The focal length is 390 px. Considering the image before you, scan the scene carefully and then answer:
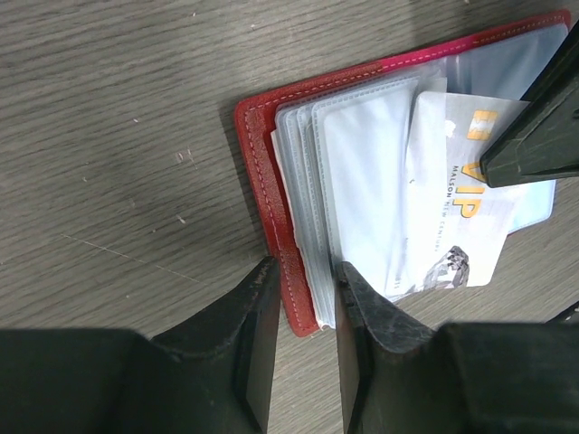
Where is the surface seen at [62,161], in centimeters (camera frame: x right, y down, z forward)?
(-6.6, -1.6, 11.7)

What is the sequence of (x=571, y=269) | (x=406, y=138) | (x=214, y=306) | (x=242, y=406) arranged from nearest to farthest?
(x=242, y=406)
(x=214, y=306)
(x=406, y=138)
(x=571, y=269)

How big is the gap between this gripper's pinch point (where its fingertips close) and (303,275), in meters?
0.009

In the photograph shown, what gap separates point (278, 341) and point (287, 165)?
0.081m

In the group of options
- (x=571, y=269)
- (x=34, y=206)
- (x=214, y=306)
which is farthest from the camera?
(x=571, y=269)

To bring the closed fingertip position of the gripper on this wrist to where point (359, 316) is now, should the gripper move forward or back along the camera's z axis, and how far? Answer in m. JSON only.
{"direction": "back", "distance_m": 0.061}

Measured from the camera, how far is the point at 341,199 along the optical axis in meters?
0.139

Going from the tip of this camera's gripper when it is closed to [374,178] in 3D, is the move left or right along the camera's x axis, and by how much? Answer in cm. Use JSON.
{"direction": "right", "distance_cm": 2.5}

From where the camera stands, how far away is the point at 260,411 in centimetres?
9.8

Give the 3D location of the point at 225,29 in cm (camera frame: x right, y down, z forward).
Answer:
(-1.9, -5.7, 12.0)

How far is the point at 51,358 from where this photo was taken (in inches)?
1.31

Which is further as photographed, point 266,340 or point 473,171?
point 473,171

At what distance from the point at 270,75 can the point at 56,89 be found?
6.2 cm

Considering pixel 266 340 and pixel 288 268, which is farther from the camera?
pixel 288 268

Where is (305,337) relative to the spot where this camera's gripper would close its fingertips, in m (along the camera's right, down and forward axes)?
(0.001, 0.036, 0.029)

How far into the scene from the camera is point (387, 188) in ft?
0.469

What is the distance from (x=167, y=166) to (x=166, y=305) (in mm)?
52

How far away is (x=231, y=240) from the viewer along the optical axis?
14.6 centimetres

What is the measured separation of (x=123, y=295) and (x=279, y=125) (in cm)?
7.9

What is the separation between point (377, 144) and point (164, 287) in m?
0.092

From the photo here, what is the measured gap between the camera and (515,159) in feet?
0.439

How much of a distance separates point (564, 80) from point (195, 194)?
125mm

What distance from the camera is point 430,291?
200 mm

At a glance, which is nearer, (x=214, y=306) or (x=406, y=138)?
(x=214, y=306)

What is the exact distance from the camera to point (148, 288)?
141mm

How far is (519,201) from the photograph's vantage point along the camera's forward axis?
0.155m

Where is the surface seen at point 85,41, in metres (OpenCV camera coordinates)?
(-0.055, -0.048, 0.109)
